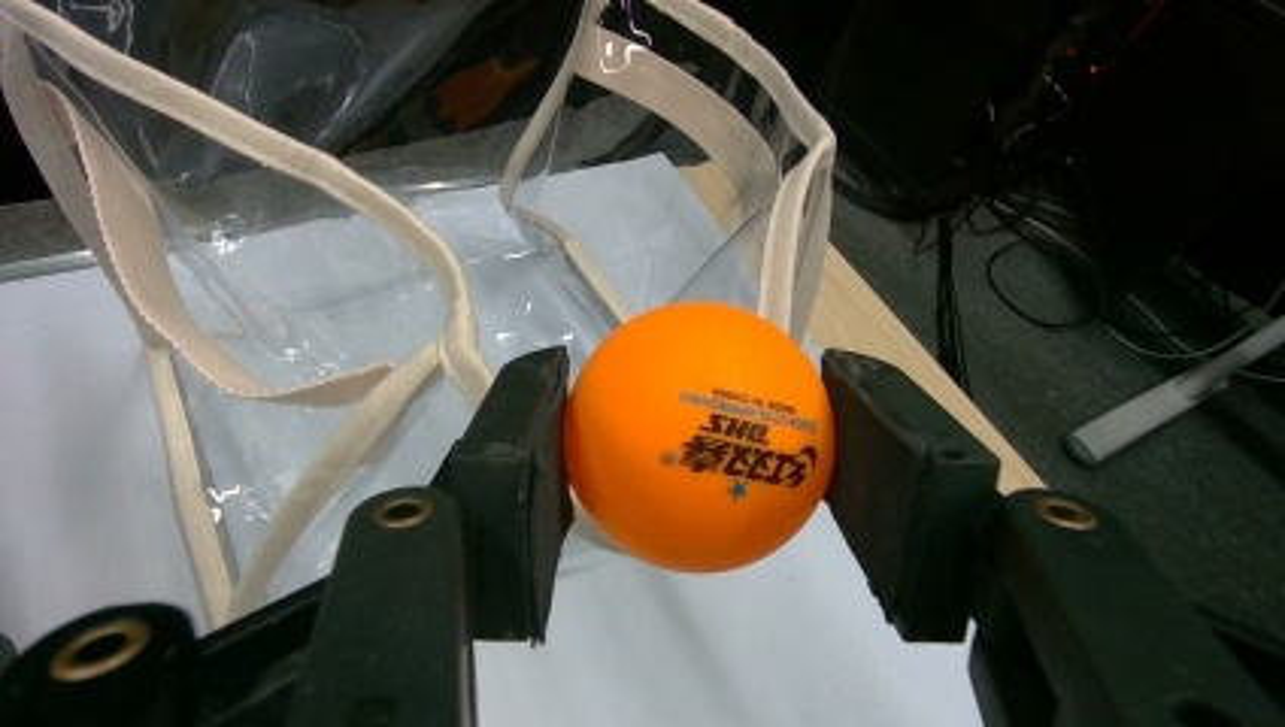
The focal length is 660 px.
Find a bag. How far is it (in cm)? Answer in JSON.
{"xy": [616, 177], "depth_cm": 49.8}
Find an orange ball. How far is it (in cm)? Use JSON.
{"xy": [698, 425], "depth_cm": 7.1}
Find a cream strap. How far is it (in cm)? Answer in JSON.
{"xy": [125, 219], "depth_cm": 20.7}
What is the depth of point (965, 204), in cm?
161.4
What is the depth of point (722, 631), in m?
0.316
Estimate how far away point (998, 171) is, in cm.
159.2
